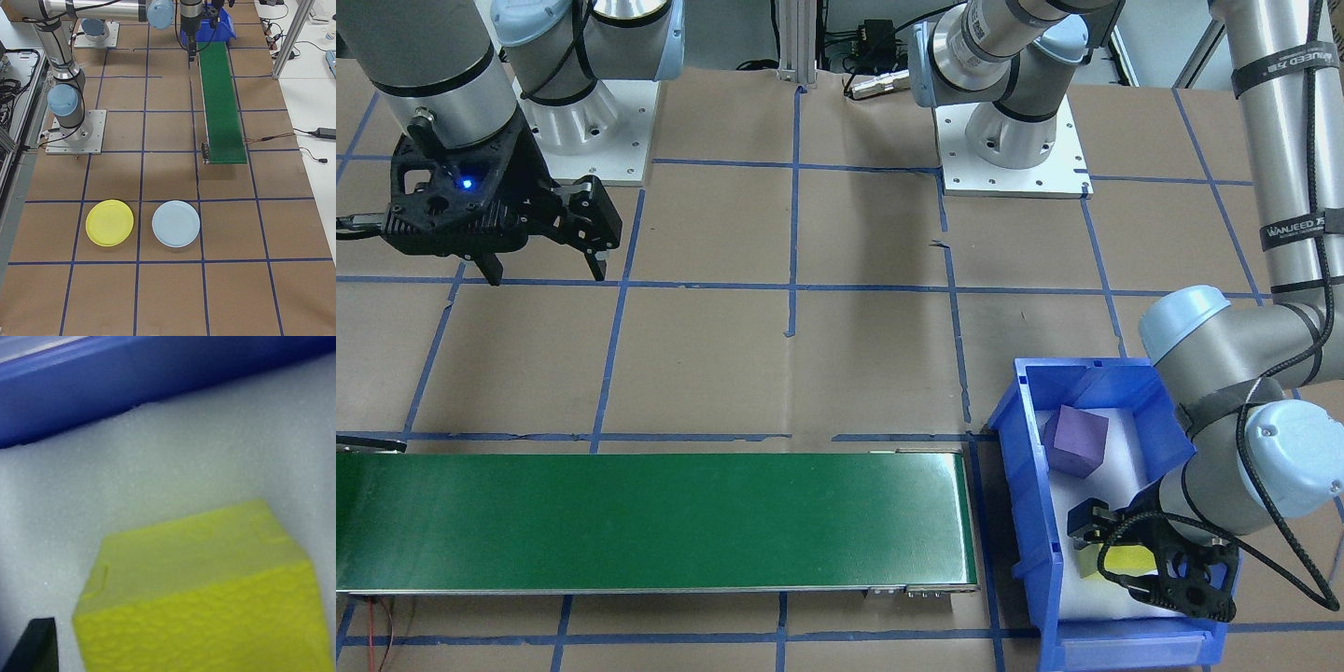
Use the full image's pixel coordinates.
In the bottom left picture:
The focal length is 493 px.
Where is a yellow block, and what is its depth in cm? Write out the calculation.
Pixel: (206, 616)
Edge pixels: (79, 644), (320, 598)
Apparent size = sqrt((320 - 79)**2 + (644 - 598)**2) = 245 px
Real size ~ 6.8 cm
Depth = focal length * real size / apparent size = 493 * 6.8 / 245 = 13.7 cm
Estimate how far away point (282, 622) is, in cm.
14.0
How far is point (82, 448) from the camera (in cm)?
18.9
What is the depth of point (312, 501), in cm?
19.1
